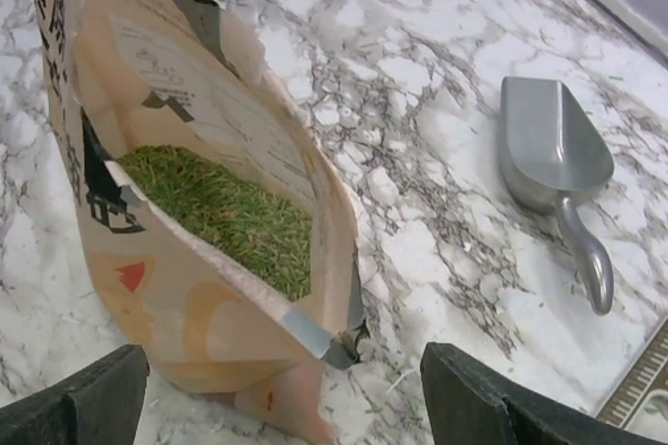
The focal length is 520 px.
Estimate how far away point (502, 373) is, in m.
0.34
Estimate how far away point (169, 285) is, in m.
0.21
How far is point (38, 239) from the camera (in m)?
0.38
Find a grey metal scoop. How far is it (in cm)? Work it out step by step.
Pixel: (556, 160)
Opposite edges: (533, 210), (611, 158)
Size in pixels = √((611 - 533)² + (210 - 158)²) = 94 px
Physical size ≈ 7.2 cm
Depth = focal length · physical size / size in pixels = 520 · 7.2 / 94 = 39.8 cm
